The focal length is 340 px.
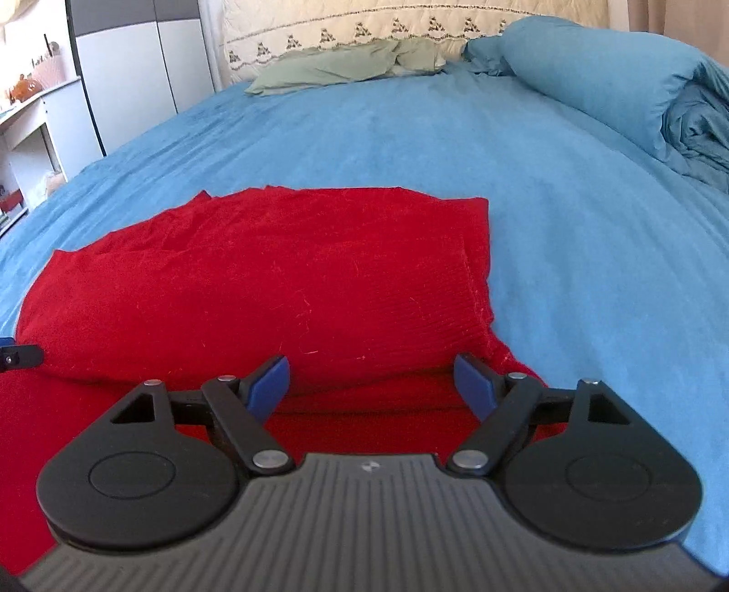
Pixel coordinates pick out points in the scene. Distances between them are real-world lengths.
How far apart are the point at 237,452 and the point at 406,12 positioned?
1558mm

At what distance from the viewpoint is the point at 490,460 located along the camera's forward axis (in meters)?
0.06

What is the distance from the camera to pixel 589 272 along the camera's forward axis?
0.636 ft

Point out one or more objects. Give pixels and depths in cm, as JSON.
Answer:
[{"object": "rolled blue duvet", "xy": [606, 82], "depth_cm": 37.0}]

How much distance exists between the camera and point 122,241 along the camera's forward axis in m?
0.29

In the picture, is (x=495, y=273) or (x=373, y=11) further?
(x=373, y=11)

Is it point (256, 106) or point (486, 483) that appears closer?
point (486, 483)

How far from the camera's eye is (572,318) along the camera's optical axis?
16.7 centimetres

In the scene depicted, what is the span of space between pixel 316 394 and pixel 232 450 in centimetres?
7.5

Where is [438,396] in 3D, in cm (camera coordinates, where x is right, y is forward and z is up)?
(2.8, 13.4, -4.3)

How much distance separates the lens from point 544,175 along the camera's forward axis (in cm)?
31.0

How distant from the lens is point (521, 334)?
0.16 meters

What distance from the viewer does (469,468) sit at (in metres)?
0.06

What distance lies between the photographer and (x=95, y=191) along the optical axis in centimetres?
48.9

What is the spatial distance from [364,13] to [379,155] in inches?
47.24

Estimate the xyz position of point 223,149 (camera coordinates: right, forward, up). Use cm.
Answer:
(-25.2, 50.6, 24.7)

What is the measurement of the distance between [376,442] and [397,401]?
0.065ft

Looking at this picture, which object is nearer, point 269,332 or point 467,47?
point 269,332
